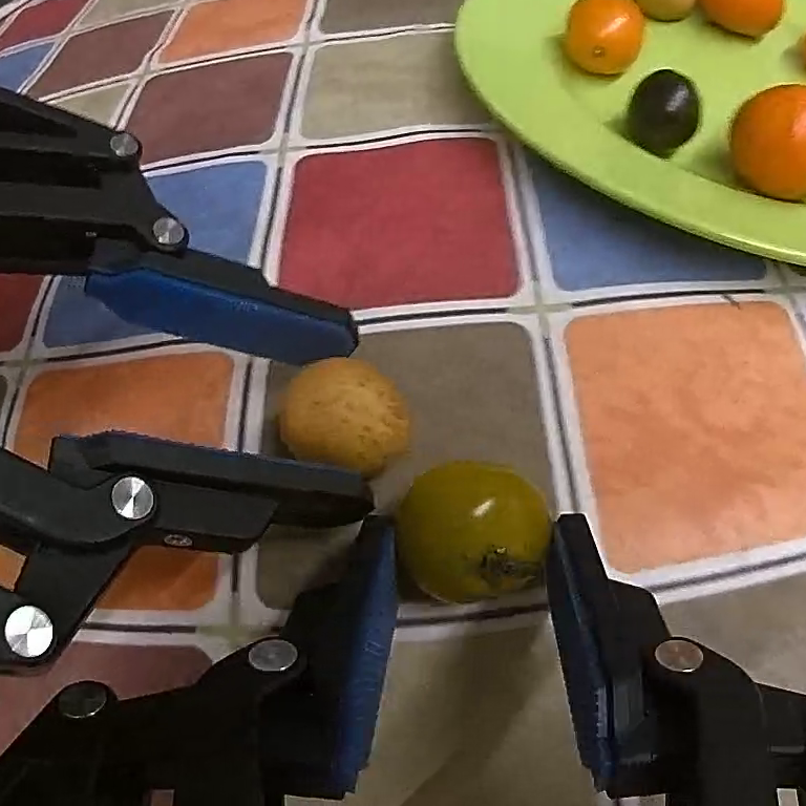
Of the orange at (792, 135) and the dark fruit at (664, 111), the smaller one in real life is the dark fruit.
The photo shows the dark fruit at (664, 111), relative to the tan fruit at (344, 415), on the right.
Compared with the dark fruit at (664, 111), the green fruit at (472, 528) is, in distance from the camera, closer.
The green fruit at (472, 528) is the target; the vertical direction the dark fruit at (664, 111) needs to travel in the image is down.
Left/right direction to push the tan fruit at (344, 415) to the orange at (792, 135): right.
If the green fruit at (472, 528) were picked up and set down at the dark fruit at (664, 111), it would have traveled across the image to the right.
